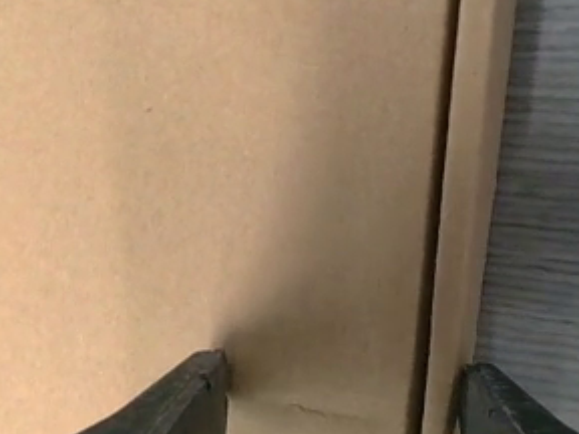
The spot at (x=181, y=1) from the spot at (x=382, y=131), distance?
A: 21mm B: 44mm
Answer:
B
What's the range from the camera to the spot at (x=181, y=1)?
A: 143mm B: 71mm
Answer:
A
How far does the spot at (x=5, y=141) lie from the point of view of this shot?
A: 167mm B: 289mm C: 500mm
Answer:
A
